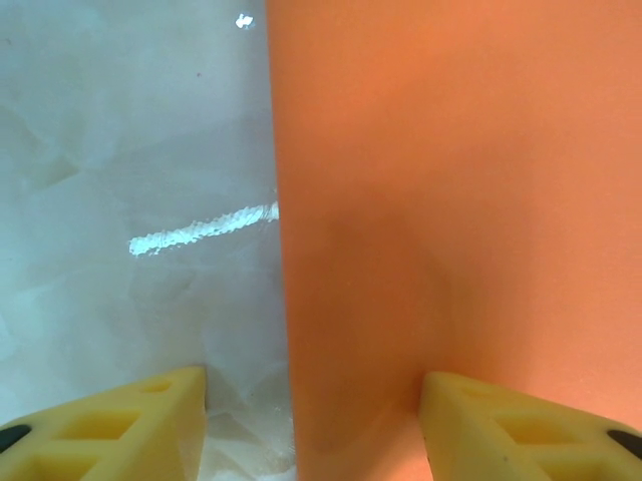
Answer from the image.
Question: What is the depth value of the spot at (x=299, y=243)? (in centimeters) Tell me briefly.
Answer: Relative to the camera, the spot at (x=299, y=243) sits at a depth of 8.5 centimeters.

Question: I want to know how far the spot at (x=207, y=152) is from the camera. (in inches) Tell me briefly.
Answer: The spot at (x=207, y=152) lies at roughly 3.2 inches from the camera.

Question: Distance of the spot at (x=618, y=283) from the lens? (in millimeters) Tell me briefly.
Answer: Seen from the camera, the spot at (x=618, y=283) lies at a depth of 85 millimeters.

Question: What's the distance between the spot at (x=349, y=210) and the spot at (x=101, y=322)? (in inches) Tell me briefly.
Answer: The distance of the spot at (x=349, y=210) from the spot at (x=101, y=322) is about 2.5 inches.

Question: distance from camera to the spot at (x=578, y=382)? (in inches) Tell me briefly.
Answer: In this image, the depth of the spot at (x=578, y=382) is roughly 3.5 inches.

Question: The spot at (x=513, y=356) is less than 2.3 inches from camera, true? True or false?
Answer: false

